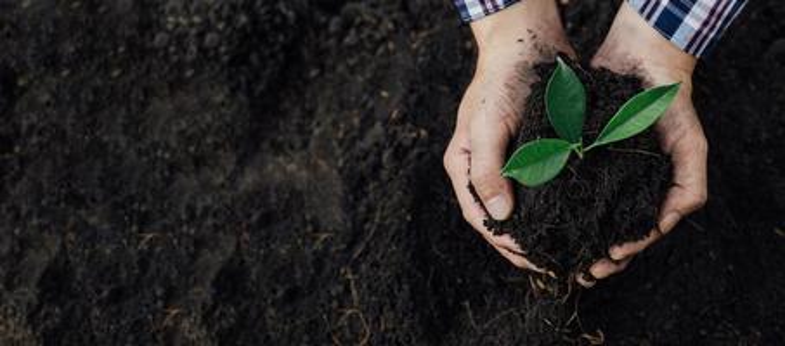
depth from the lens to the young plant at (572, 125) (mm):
774
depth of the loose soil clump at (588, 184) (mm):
786
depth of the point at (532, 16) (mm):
874
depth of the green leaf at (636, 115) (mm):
755
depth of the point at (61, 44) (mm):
1121
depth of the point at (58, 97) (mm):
1106
